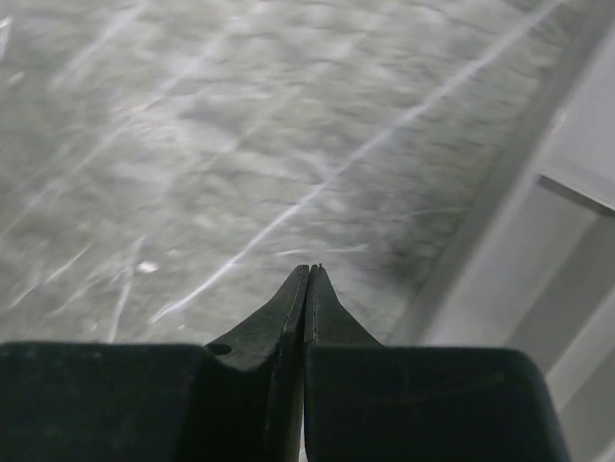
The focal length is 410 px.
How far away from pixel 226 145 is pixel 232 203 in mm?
27

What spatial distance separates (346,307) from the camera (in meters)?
0.216

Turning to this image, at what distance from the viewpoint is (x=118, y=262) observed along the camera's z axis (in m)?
0.202

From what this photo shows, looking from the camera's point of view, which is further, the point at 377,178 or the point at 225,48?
the point at 377,178

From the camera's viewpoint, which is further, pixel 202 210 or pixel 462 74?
pixel 202 210

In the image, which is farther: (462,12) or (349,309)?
(349,309)

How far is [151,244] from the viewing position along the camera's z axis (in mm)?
199

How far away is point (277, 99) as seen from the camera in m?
0.174

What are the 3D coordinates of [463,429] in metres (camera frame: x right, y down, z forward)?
(0.012, 0.015, 0.030)

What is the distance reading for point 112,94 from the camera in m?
0.171

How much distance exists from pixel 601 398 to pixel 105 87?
12.93 inches

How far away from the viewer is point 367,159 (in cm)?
18.5

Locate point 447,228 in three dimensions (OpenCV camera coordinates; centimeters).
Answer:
(7.0, -0.1, 20.0)

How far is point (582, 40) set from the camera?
0.167m

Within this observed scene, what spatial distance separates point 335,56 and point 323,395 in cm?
16.1

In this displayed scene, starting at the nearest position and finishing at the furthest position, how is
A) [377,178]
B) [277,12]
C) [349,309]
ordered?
[277,12] → [377,178] → [349,309]

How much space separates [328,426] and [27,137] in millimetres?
199

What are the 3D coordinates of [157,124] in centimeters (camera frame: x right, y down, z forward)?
(-6.5, -4.6, 17.7)

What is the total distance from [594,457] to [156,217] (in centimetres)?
31.4

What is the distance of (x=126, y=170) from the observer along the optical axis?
0.604 feet

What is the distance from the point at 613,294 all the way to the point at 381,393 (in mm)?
249

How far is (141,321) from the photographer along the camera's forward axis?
0.216 m

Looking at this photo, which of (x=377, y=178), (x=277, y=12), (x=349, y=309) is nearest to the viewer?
(x=277, y=12)
